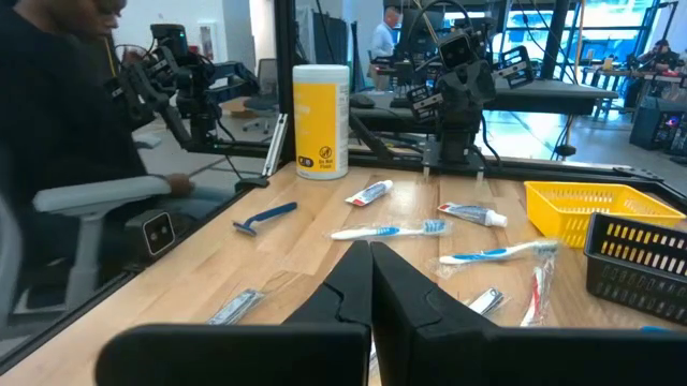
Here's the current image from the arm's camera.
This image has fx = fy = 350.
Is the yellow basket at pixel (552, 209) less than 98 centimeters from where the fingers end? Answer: Yes
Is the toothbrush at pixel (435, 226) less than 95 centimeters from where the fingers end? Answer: Yes
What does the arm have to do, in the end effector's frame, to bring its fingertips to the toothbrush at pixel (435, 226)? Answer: 12.5 centimeters right, 16.3 centimeters down, 35.8 centimeters forward
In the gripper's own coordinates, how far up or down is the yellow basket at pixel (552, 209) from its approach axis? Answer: 12.0 centimeters down
